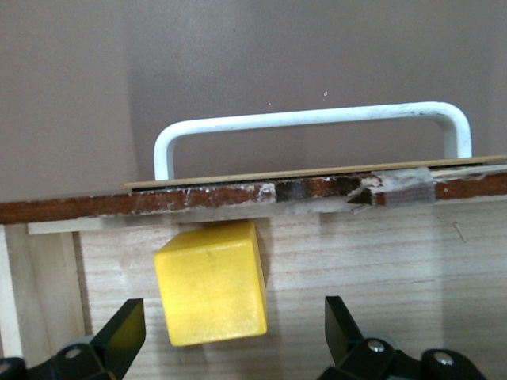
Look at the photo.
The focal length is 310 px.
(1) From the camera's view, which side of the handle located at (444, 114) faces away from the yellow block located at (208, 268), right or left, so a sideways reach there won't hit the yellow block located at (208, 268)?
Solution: Right.
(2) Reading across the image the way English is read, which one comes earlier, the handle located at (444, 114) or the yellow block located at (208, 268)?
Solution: The yellow block.
